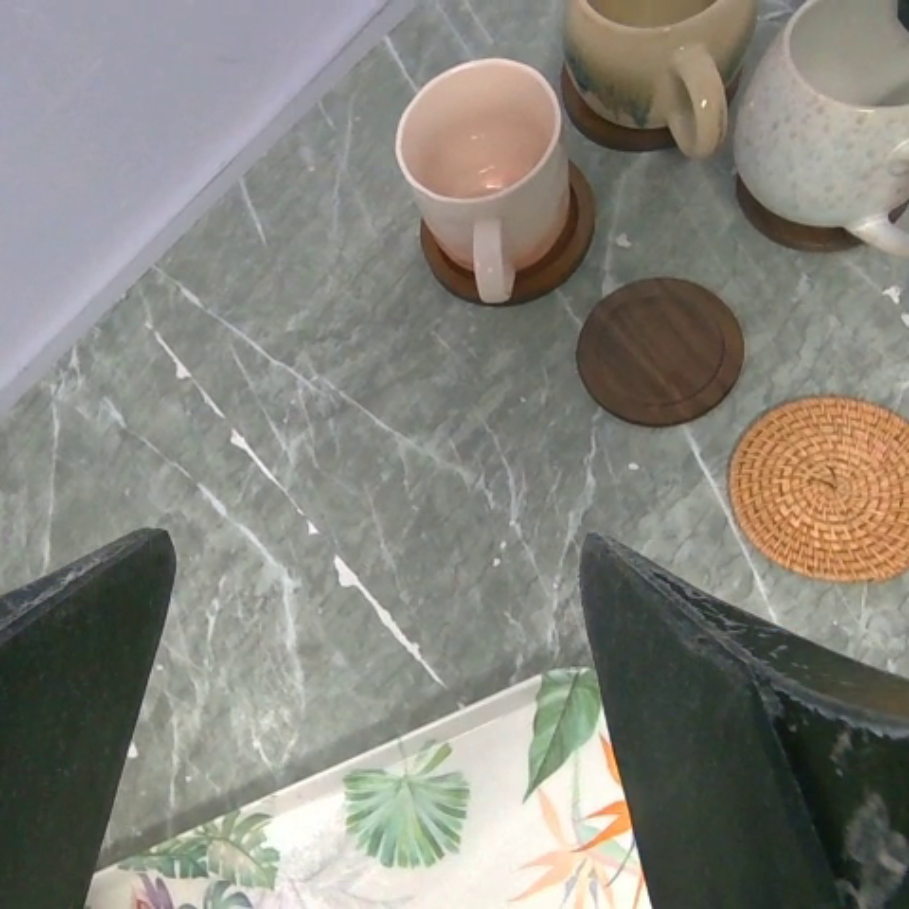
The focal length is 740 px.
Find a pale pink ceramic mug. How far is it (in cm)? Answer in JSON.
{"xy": [483, 161], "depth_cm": 45.1}
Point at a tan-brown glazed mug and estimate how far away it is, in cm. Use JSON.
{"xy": [652, 65], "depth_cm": 38.3}
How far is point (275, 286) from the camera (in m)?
0.518
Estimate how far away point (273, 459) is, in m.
0.483
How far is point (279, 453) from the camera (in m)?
0.483
